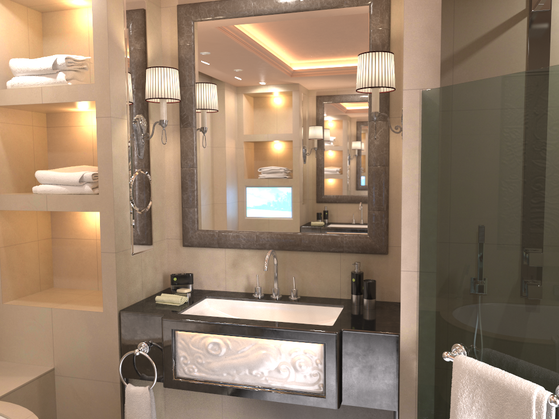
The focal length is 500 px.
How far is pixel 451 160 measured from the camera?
3.99 meters

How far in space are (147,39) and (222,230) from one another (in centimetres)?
108

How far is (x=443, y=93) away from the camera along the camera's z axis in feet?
13.5

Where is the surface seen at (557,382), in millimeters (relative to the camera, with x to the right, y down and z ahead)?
(1919, 1196, 3474)

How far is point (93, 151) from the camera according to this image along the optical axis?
2.82 metres

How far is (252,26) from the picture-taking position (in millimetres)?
2614

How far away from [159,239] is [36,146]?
870 millimetres

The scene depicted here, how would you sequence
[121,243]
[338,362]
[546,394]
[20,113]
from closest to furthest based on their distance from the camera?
[546,394]
[338,362]
[121,243]
[20,113]

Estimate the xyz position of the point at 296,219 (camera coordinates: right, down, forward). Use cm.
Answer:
(9, 5, 263)

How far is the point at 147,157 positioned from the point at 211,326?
976mm

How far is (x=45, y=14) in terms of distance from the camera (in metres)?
2.84

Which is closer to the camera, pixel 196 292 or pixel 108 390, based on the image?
pixel 108 390

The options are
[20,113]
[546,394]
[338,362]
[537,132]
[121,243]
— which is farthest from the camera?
[537,132]

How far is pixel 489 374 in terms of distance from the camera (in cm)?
143

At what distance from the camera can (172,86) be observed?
8.10ft

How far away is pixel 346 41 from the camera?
2486mm

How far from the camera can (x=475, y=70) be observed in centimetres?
235

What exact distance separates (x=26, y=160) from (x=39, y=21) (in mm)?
793

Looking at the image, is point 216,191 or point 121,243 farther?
point 216,191

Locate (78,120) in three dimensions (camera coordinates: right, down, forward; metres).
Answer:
(-1.13, -0.50, 2.83)

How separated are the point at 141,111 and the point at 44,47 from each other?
2.62 ft

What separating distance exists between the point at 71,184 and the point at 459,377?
1.95m
